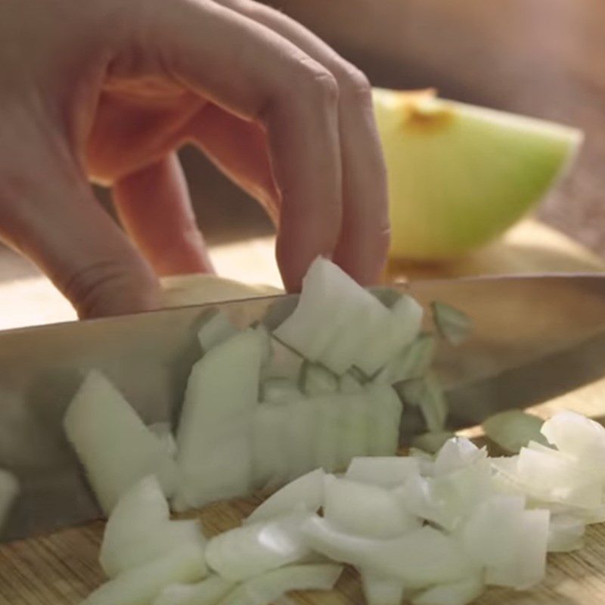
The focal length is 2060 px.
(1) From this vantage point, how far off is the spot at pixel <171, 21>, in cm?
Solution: 43.5 centimeters
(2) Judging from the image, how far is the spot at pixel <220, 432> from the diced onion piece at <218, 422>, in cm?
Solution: 0.2 centimeters
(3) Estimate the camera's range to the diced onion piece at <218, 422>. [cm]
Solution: 39.9 centimeters
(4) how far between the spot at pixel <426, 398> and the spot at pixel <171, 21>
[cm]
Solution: 9.6 centimeters
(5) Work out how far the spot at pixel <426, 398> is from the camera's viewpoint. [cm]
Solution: 42.4 centimeters
